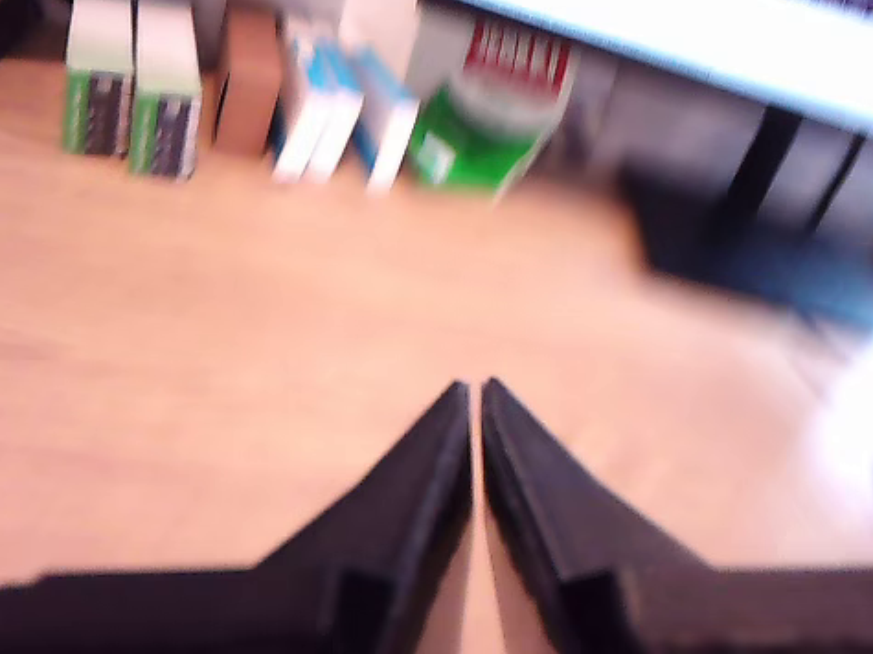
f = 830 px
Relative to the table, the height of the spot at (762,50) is 142 mm.
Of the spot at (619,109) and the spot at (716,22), the spot at (716,22) is higher.
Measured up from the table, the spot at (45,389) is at 0 mm.
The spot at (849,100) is 130 mm above the table.
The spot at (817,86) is 132 mm above the table.
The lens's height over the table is 228 mm.
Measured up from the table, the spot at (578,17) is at 128 mm.
